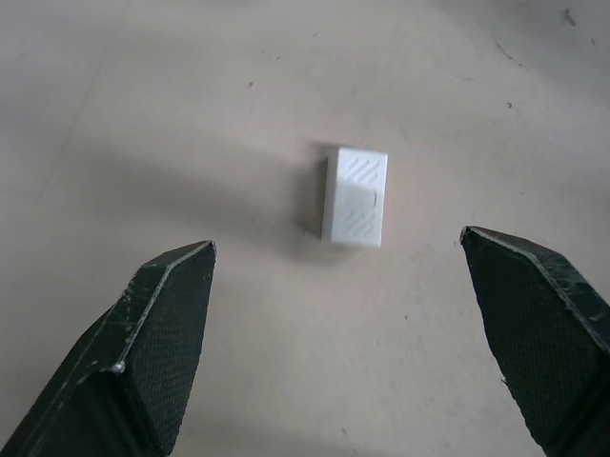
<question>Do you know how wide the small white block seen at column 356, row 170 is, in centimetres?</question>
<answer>2.2cm</answer>
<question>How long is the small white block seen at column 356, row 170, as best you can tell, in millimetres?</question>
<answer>35mm</answer>
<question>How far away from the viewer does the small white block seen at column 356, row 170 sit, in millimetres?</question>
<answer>142mm</answer>
